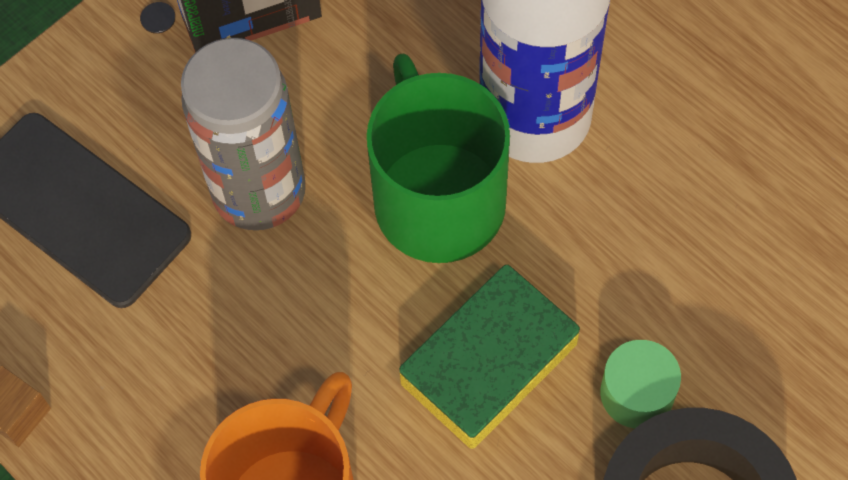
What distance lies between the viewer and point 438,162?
108.8 cm

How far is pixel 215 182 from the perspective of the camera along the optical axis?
1.018 meters

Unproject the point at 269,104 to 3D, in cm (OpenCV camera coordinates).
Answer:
(-8.9, -7.8, 94.5)

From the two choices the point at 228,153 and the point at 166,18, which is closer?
the point at 228,153

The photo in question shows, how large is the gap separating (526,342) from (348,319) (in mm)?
118

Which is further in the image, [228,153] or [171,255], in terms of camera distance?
[171,255]

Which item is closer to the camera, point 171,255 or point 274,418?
point 274,418

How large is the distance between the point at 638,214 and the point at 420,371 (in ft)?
0.610

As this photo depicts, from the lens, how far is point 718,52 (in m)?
1.122

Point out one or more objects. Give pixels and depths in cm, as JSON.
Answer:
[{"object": "mug", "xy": [438, 158], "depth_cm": 108.9}, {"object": "block", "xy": [19, 407], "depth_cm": 99.6}]

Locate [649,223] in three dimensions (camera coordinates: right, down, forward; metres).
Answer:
(0.147, -0.011, 1.071)

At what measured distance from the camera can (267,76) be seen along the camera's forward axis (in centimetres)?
95.1

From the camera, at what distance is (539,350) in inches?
39.64

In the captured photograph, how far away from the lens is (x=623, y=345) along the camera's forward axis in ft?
3.287

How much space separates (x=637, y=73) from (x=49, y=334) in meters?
0.426

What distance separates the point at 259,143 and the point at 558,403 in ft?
0.809

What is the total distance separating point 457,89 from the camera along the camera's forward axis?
102.1 centimetres

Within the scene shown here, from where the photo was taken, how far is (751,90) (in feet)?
3.641
